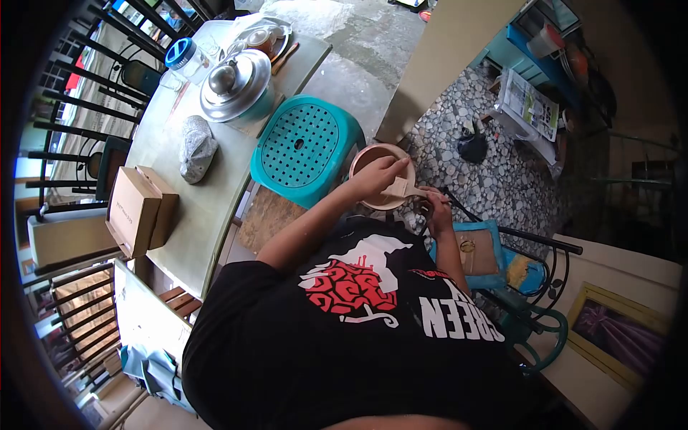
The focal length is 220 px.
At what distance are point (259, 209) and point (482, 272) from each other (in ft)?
3.824

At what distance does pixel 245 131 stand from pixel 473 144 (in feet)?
5.053

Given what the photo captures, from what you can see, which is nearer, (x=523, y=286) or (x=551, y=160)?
(x=523, y=286)

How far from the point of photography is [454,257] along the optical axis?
475mm

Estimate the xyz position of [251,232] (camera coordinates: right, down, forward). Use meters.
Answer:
(-0.560, 0.130, 1.126)

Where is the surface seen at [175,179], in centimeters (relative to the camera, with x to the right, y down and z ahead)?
(-71.0, -12.1, 67.0)

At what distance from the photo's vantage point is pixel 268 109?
64.4cm

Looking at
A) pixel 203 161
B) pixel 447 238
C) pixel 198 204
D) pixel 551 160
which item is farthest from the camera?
pixel 551 160

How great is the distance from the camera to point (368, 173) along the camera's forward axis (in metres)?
0.391

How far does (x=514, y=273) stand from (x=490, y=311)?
1212 mm

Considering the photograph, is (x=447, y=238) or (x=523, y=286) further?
(x=523, y=286)

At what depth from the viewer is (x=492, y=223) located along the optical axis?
1004 mm

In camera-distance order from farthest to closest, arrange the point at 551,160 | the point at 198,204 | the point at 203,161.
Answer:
the point at 551,160 → the point at 198,204 → the point at 203,161

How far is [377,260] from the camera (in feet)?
1.022

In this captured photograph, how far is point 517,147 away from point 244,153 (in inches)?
83.80

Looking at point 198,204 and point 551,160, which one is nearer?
point 198,204

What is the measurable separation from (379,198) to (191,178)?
65.5 centimetres

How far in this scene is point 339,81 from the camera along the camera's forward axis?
148.2cm

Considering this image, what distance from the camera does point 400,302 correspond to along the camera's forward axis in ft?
0.737

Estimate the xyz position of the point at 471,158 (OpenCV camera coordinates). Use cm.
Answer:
(93.6, -39.6, 151.2)

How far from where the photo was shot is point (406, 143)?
4.787 ft

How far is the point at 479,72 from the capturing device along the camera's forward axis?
4.950ft

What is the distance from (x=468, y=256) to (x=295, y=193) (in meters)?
0.838
